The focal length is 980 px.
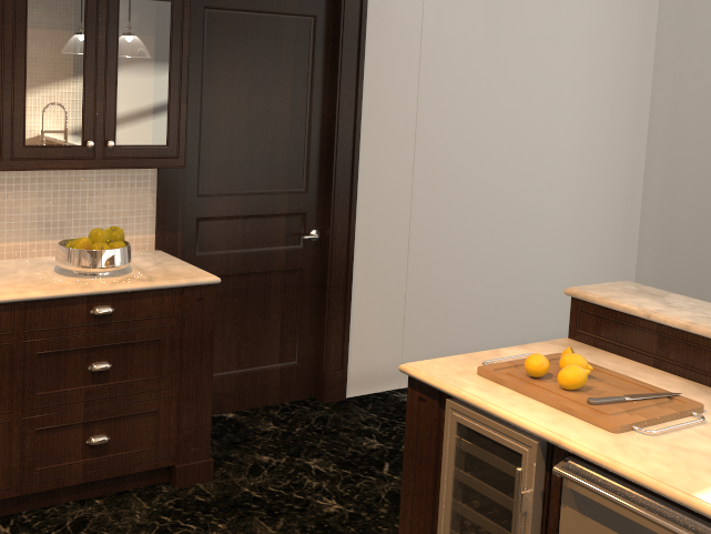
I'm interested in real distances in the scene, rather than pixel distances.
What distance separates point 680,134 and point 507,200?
1.33 meters

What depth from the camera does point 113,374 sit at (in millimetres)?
4034

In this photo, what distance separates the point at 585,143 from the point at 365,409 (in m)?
2.26

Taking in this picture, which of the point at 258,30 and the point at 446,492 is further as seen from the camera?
the point at 258,30

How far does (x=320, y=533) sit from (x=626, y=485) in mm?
1757

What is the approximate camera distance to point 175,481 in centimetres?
427

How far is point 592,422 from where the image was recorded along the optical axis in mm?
2708

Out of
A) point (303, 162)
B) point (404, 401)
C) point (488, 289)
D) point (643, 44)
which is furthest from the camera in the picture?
point (643, 44)

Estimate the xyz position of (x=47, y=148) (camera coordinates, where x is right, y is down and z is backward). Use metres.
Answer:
(-1.27, -0.49, -3.97)

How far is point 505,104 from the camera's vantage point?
5.78 metres

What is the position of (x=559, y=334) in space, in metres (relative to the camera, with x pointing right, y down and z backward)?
(1.31, 0.43, -6.44)

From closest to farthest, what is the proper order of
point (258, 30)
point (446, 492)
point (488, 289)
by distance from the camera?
point (446, 492) → point (258, 30) → point (488, 289)

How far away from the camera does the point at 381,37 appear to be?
5181 millimetres

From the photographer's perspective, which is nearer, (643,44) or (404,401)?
(404,401)

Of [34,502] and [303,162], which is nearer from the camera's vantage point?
[34,502]

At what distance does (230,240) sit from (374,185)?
876mm

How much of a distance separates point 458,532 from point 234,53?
2.74 meters

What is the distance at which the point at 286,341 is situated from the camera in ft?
17.5

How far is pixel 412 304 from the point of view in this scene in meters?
5.67

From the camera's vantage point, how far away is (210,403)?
4.31 metres

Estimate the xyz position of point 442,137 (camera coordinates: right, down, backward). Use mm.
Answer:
(493, -740, -5554)

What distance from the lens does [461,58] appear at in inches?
218

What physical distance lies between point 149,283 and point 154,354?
0.32 metres
